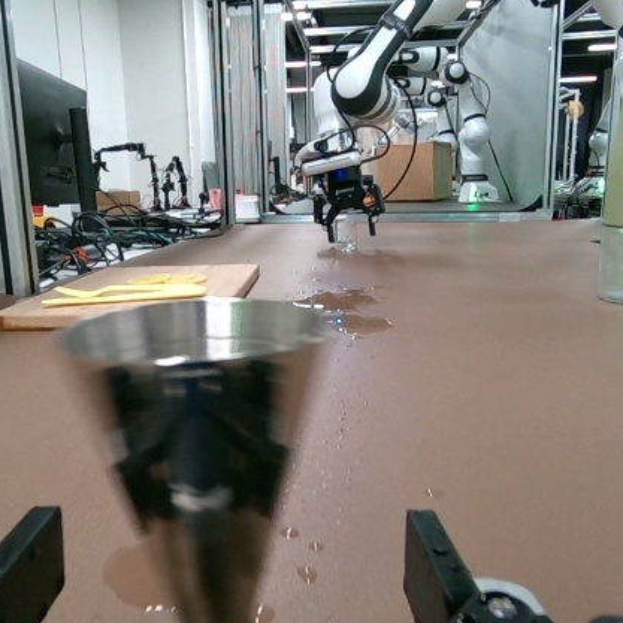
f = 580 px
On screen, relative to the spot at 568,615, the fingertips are higher.
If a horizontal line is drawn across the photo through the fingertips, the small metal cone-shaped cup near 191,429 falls above it.
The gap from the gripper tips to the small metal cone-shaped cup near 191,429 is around 5.1 cm.
